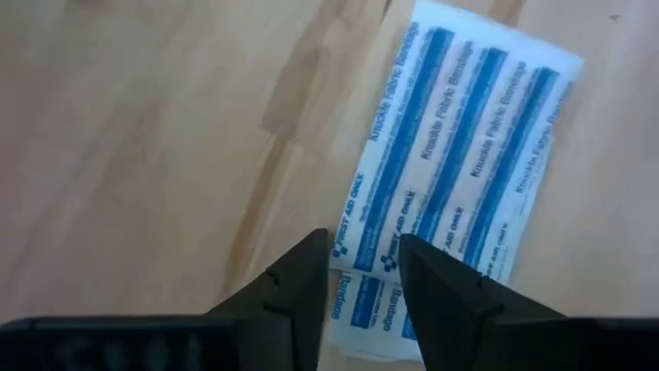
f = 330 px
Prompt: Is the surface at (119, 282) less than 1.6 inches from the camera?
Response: Nope.

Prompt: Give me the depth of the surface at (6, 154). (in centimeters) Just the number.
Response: 9.5

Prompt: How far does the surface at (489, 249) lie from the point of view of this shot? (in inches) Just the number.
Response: 4.6

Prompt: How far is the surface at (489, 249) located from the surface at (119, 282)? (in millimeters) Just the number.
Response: 121

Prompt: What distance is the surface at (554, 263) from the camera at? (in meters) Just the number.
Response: 0.121

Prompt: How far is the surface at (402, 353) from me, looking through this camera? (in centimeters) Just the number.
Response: 11.4

